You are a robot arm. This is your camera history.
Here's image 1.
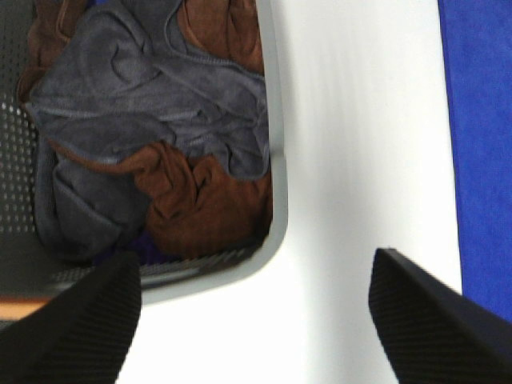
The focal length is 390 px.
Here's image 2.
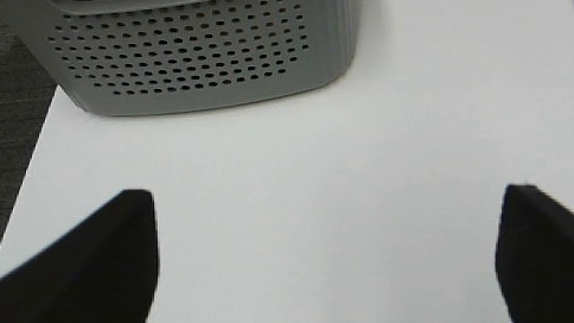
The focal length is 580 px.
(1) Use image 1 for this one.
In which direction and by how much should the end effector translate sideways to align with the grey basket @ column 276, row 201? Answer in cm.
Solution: 1.6 centimeters right
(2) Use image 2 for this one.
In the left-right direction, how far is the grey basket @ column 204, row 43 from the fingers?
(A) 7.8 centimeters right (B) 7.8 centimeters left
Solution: B
